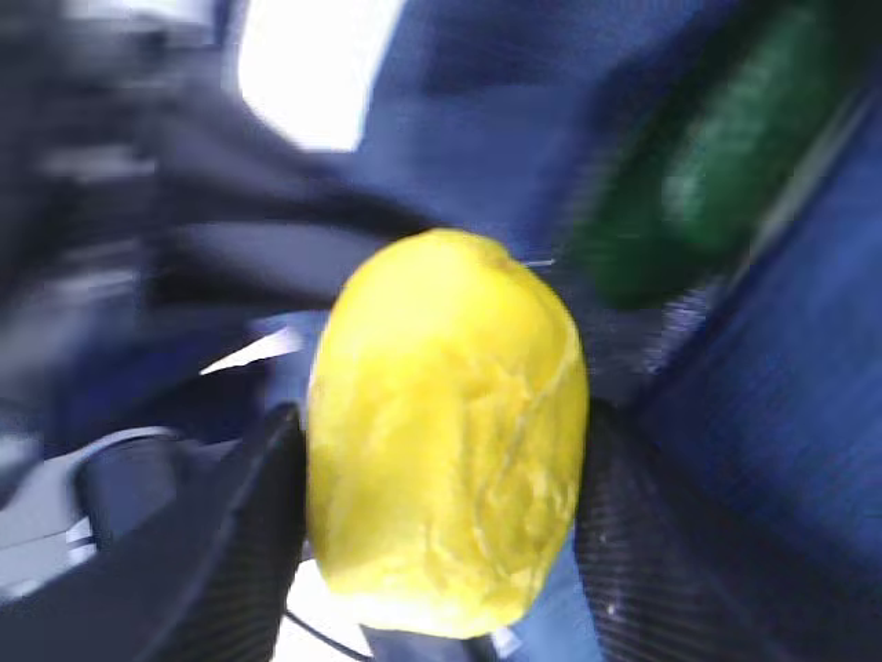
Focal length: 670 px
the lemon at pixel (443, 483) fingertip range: 27 mm
